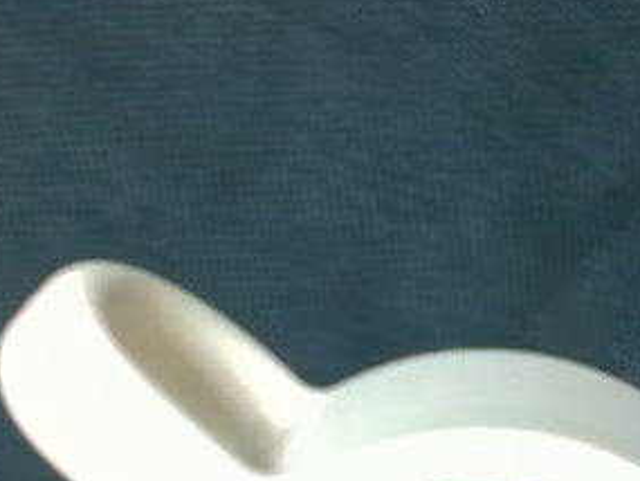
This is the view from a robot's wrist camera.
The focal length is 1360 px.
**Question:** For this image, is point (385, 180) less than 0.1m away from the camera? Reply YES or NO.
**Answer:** NO

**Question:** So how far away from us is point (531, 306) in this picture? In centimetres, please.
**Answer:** ~26.6cm

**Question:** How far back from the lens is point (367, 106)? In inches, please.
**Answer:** ~10.4in

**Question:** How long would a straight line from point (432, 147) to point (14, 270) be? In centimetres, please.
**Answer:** ~8.7cm

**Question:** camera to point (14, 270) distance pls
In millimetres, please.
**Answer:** ~279mm

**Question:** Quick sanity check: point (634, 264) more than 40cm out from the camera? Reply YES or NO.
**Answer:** NO

